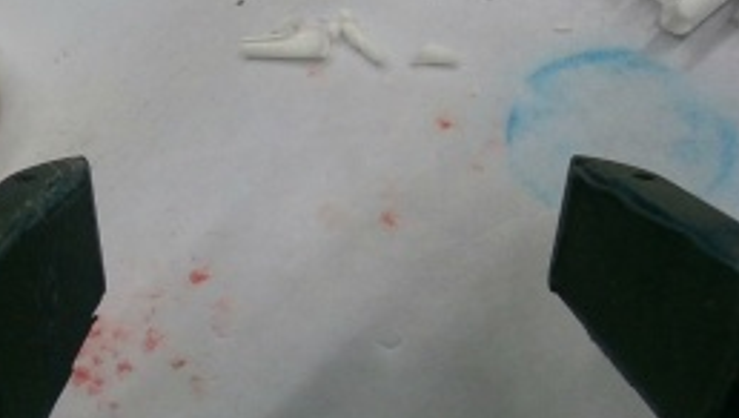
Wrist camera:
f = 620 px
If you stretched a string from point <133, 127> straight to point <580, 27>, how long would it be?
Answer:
approx. 12.2 cm
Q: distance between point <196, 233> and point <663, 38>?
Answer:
approx. 12.1 cm
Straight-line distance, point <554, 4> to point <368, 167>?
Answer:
approx. 6.7 cm
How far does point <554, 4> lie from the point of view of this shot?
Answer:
approx. 17.0 cm
